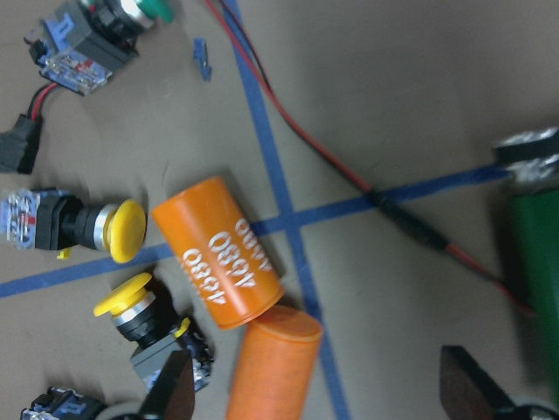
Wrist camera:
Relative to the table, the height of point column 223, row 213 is 3.4 cm.
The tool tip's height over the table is 10.8 cm.
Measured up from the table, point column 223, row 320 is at 3.7 cm.
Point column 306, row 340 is 3.4 cm above the table.
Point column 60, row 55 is 3.5 cm above the table.
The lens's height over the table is 26.2 cm.
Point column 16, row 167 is 1.6 cm above the table.
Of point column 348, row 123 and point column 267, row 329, point column 267, row 329 is higher.
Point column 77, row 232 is 2.7 cm above the table.
